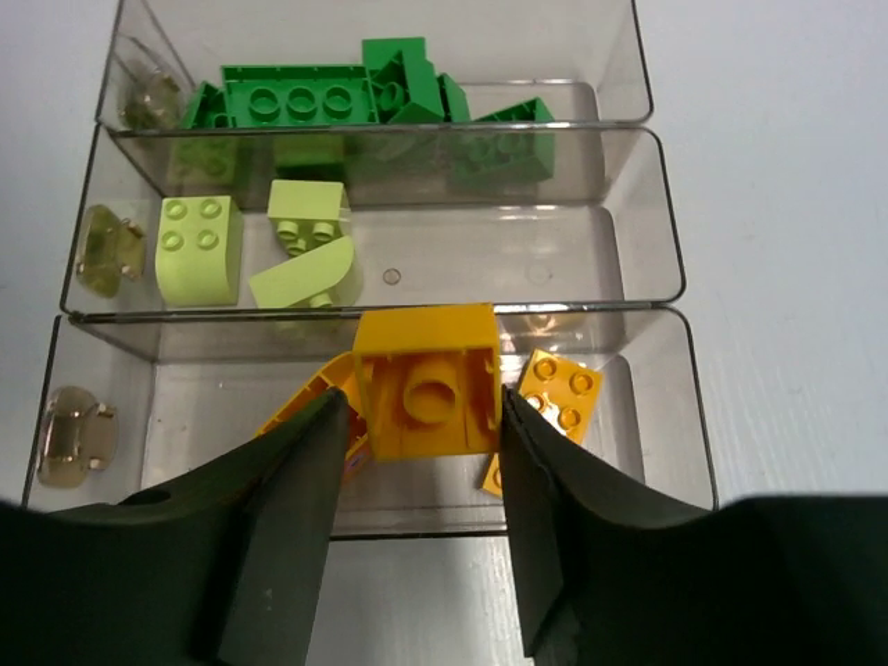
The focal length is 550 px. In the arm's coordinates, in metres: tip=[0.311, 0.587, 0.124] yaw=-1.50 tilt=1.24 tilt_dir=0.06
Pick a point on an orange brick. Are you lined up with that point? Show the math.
Orange brick: at (428, 375)
Spot straight below the gripper: (421, 401)
Offset right in the picture ≈ 0.001 m
Offset up in the picture ≈ -0.001 m
Picture right, in the arm's axes = (cos(yaw), sin(yaw)) = (cos(-1.50), sin(-1.50)) = (0.071, -0.997)
Picture up, in the arm's axes = (-sin(yaw), cos(yaw)) = (0.997, 0.071)
Move = offset right × picture right + offset up × picture up = 0.001 × (0.071, -0.997) + (-0.001) × (0.997, 0.071) = (-0.001, -0.001) m
New position = tip + move = (0.311, 0.587) + (-0.001, -0.001) = (0.310, 0.586) m
Length of the move = √((-0.001)² + (-0.001)²) = 0.001 m
Lined up (within 0.02 m)? 0.001 < 0.02, so yes
